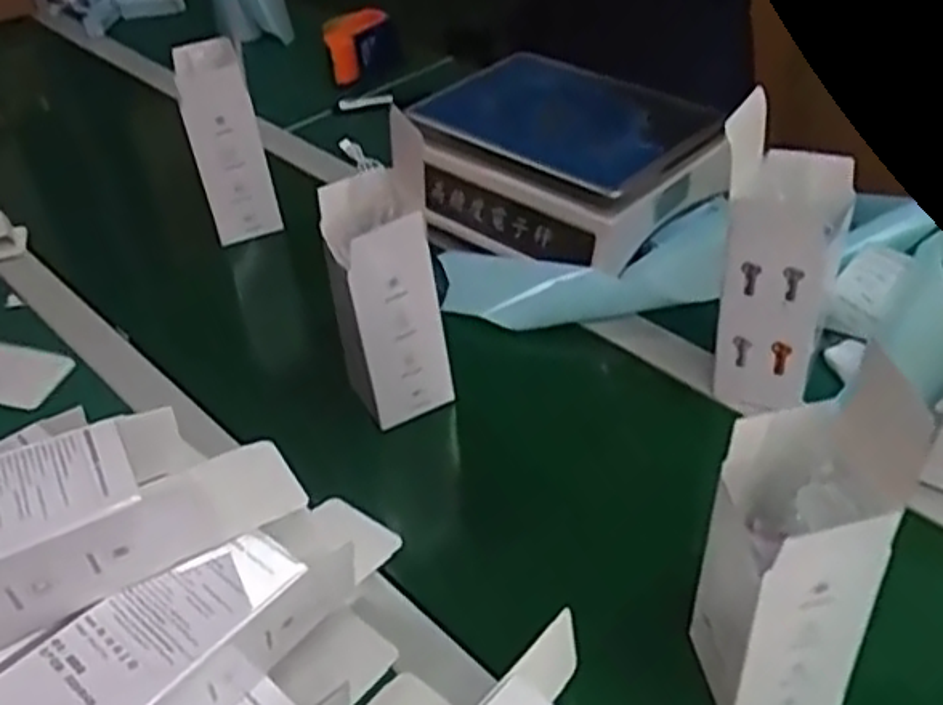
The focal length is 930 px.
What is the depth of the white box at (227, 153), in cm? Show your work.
Opposite edges: (196, 41), (253, 238)
True size ≈ 21.5 cm
Size in the image = √((253 − 196)² + (238 − 41)²) = 205 px
Depth = focal length × true size / size in the image = 930 × 21.5 / 205 = 97.5 cm
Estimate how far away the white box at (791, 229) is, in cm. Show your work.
Opposite edges: (761, 86), (743, 412)
True size ≈ 24.9 cm
Size in the image = √((761 − 743)² + (412 − 86)²) = 326 px
Depth = focal length × true size / size in the image = 930 × 24.9 / 326 = 71.0 cm
